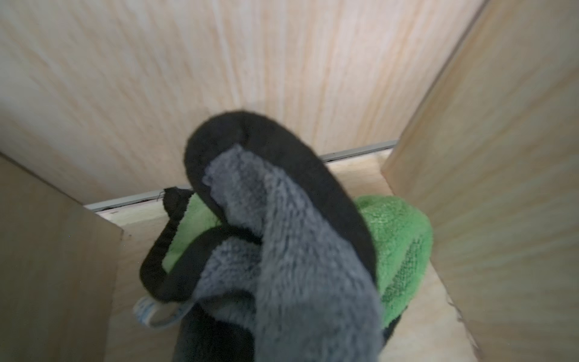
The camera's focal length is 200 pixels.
If I'm looking through this camera, how far away is the point at (502,24)?
=> 6.8 cm
Of the two, the point at (519,117) and the point at (421,285), which one is farther back?
=> the point at (421,285)
what depth is the point at (474,325) at
=> 10.2 cm
